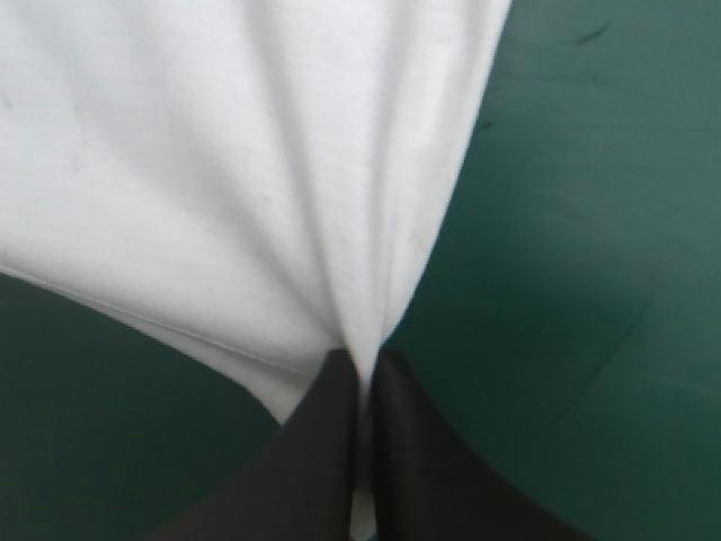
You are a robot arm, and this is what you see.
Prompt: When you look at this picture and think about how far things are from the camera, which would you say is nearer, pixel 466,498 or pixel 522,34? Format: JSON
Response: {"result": "pixel 466,498"}

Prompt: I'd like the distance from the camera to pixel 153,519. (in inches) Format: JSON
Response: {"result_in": 6.8}

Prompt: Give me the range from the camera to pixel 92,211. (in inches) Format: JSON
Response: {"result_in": 5.9}

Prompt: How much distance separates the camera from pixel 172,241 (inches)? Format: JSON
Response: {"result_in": 5.8}

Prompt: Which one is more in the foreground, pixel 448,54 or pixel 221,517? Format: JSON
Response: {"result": "pixel 221,517"}

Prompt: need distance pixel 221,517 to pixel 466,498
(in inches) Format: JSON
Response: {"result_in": 1.1}

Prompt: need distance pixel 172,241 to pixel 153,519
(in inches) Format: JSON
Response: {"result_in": 3.6}

